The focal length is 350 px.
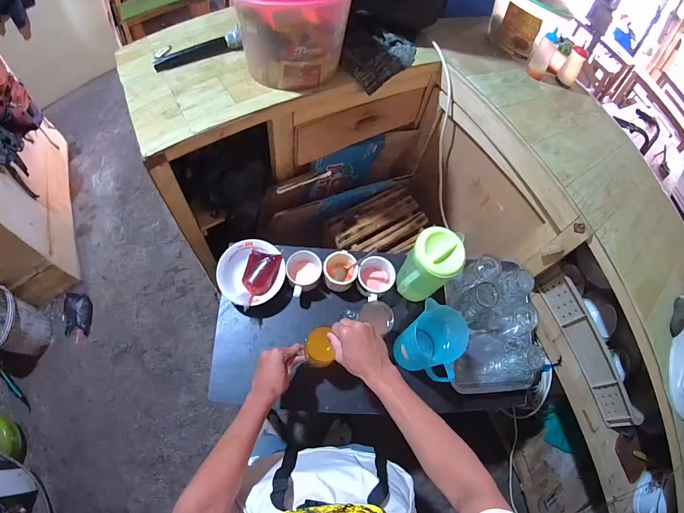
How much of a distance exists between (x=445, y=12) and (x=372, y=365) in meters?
1.078

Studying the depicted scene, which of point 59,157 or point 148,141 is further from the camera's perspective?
point 59,157

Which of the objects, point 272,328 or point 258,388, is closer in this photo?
point 258,388

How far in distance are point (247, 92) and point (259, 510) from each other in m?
0.784

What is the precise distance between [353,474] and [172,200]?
68.1 cm

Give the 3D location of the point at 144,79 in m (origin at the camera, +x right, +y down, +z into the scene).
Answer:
(-0.479, -0.452, 0.703)

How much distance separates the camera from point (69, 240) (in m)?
1.412

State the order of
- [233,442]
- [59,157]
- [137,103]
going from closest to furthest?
[233,442] < [137,103] < [59,157]

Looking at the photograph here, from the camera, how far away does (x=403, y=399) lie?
50.2 centimetres

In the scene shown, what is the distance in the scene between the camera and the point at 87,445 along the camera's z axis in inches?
42.20

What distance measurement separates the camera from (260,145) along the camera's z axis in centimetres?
80.5

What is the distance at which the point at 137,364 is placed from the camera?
134.2 cm

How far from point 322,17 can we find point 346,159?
0.478 meters

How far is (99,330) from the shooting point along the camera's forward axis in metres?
1.355

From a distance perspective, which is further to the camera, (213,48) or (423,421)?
(213,48)

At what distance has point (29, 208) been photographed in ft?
3.700

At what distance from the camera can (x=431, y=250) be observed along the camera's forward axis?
691 millimetres

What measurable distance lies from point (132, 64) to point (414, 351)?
1012 mm

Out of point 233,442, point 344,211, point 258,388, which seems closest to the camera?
point 233,442

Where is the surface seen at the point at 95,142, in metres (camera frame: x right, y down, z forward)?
(-1.546, -0.752, 1.766)

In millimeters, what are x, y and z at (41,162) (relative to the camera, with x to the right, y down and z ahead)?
(-1579, -526, 1326)

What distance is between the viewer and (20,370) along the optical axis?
1105mm

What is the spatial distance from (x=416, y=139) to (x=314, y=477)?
991 mm
